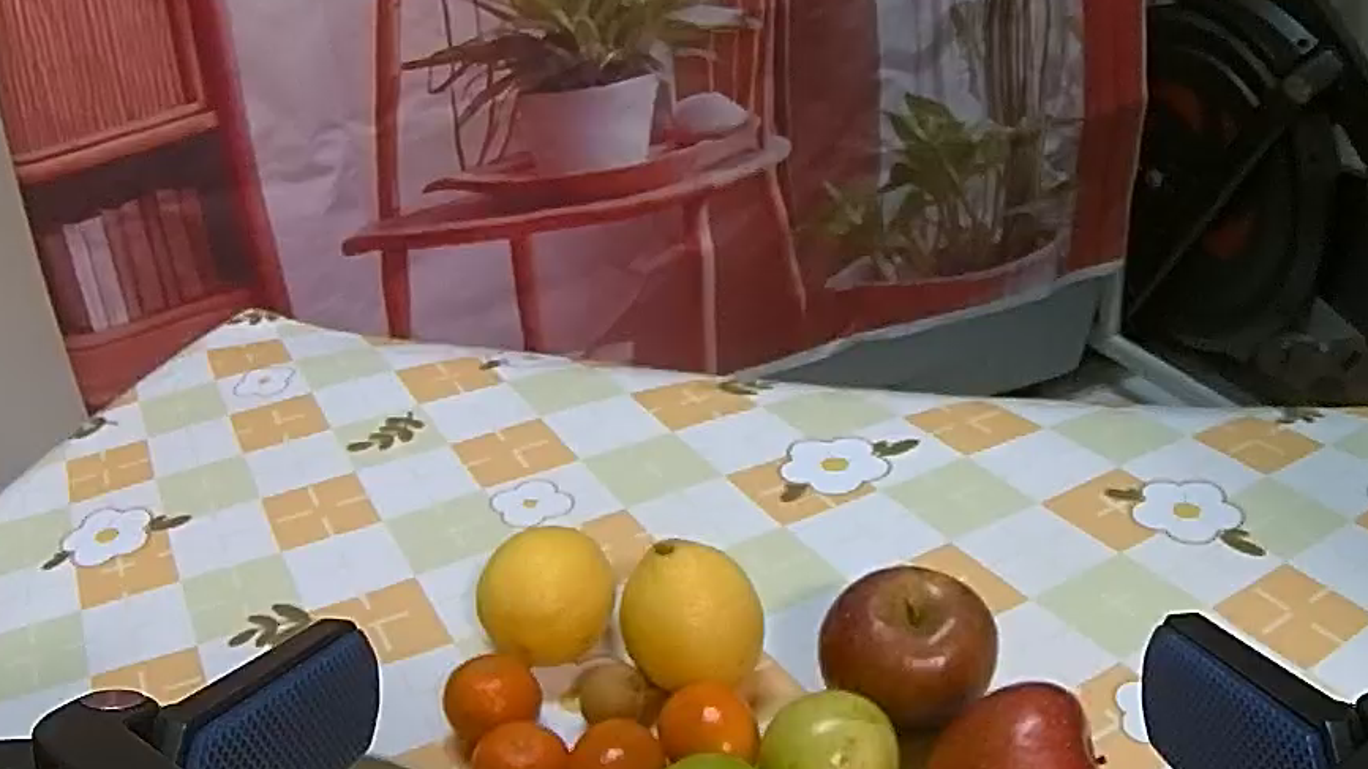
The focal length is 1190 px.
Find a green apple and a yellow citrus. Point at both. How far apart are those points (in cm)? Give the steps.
Green apple: pixel (826, 752), depth ≈ 37.3 cm
Yellow citrus: pixel (545, 581), depth ≈ 44.8 cm
Difference across the image ≈ 11.3 cm
Depth difference = 44.8 - 37.3 = 7.5 cm
Straight-line distance = √(difference across the image² + depth difference²) = √(11.3² + 7.5²) = 13.6 cm
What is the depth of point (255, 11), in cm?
88.1
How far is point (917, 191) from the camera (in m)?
1.283
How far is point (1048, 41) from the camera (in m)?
1.287
